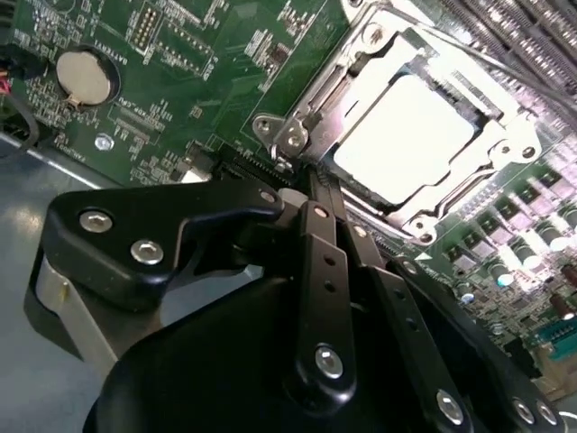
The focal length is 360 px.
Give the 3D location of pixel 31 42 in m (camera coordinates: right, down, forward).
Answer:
(-0.097, -0.064, 0.133)

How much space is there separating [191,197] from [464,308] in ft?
0.566

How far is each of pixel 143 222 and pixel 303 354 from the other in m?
0.046

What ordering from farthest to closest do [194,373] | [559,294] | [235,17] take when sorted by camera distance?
1. [559,294]
2. [235,17]
3. [194,373]

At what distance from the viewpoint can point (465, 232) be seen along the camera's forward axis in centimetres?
17.1

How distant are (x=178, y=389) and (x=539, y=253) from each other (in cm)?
18.4

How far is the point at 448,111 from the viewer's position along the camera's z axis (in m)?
0.131

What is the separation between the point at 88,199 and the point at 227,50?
0.263 ft

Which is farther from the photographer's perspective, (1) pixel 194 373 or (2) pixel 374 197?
(2) pixel 374 197

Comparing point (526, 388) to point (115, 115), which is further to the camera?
point (115, 115)

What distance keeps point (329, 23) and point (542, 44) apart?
74mm

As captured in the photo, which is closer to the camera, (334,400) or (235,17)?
(334,400)

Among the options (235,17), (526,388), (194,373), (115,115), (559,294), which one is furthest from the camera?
(559,294)

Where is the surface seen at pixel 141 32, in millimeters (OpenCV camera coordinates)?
(-53, -66, 130)

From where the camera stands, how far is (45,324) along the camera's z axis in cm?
8.4

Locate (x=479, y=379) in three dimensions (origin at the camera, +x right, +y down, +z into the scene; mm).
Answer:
(47, 41, 87)

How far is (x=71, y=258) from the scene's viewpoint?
71 mm

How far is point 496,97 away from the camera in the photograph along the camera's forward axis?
0.442 ft

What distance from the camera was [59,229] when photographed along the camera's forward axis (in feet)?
0.231

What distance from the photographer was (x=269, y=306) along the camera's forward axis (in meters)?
0.083

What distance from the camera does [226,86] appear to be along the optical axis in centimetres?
13.9

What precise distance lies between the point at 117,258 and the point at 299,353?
0.130 ft

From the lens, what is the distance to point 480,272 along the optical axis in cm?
18.6
